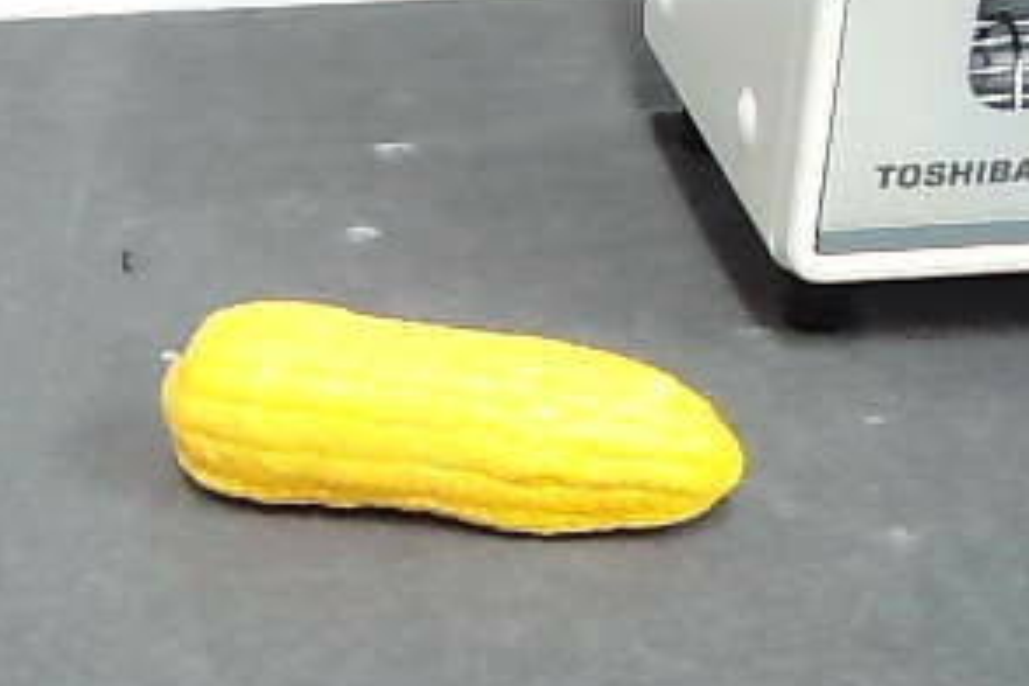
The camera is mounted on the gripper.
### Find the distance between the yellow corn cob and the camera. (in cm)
~35.6cm.

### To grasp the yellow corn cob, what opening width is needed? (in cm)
~4.2cm.

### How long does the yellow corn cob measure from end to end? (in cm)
~13.4cm.

